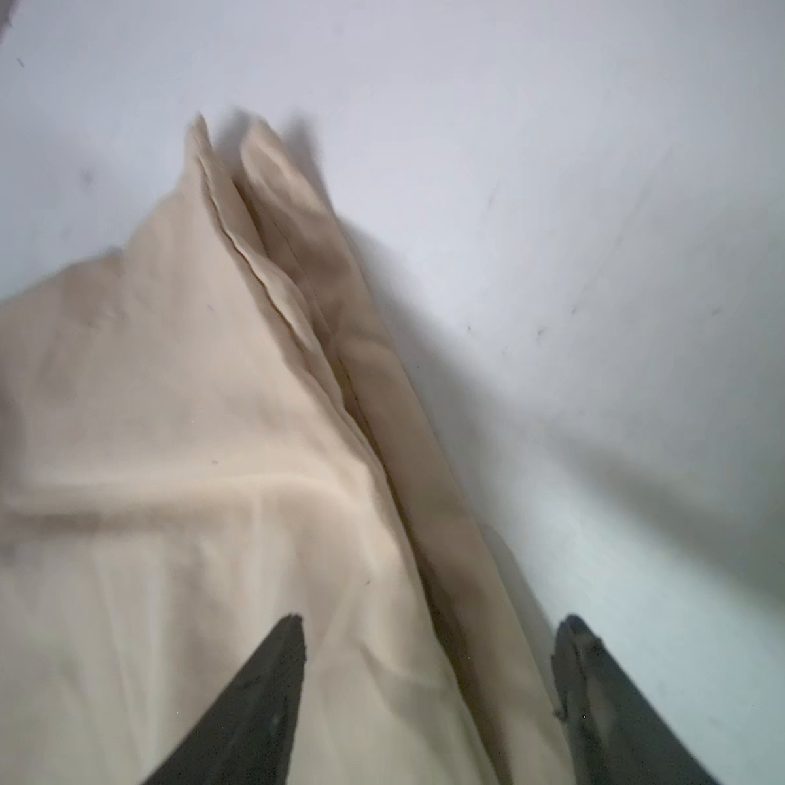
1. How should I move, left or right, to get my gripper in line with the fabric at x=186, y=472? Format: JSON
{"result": "left"}
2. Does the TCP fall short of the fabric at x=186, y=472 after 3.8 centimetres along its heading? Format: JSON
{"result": true}
